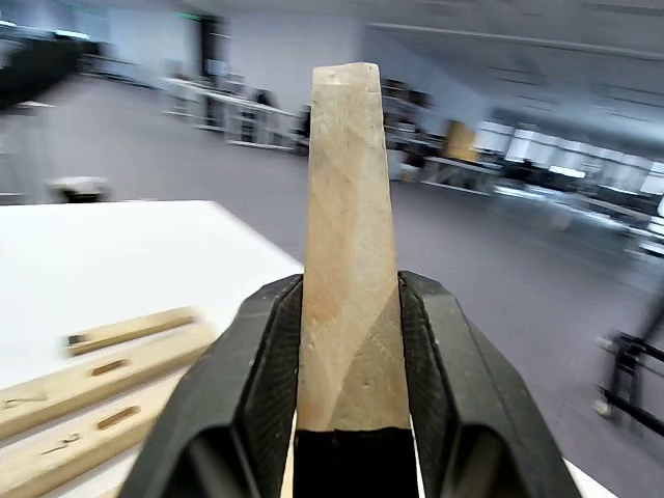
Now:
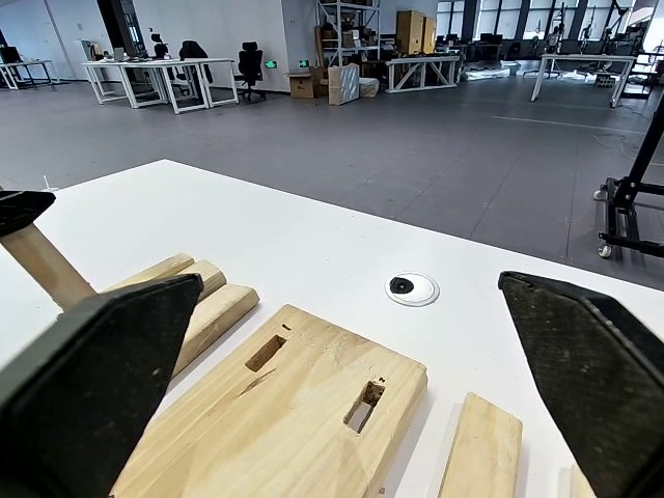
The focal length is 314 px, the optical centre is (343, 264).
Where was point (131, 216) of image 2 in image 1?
[158, 251]
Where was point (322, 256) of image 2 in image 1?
hidden
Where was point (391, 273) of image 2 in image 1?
hidden
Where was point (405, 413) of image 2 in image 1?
out of view
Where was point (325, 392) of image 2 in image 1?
out of view
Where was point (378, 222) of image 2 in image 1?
hidden
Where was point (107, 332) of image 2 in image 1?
on the gripper
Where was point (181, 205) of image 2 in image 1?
[205, 254]
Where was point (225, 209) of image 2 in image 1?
[243, 270]
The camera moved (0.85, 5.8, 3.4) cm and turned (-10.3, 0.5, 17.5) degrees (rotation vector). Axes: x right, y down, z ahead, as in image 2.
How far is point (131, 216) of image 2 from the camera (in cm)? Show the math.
Match in image 1: (158, 251)
Lens distortion: small
With the camera's turn undone = (158, 251) rotated by (10.3, -0.5, -17.5) degrees = (149, 252)
Shift in y = 252 - 216 = 36 px
Pixels from centre = 252 - 264 = -12 px
Depth = (focal length * move down - pixels from centre * move ahead) / shift = (314 * 5.8 - (-12) * 3.4) / 36 = (1821.2 - (-40.8)) / 36 = 1862 / 36 = 51.7 cm
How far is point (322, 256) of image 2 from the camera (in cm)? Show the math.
Match in image 1: hidden, so can't triangulate
Depth ≈ 40.0 cm
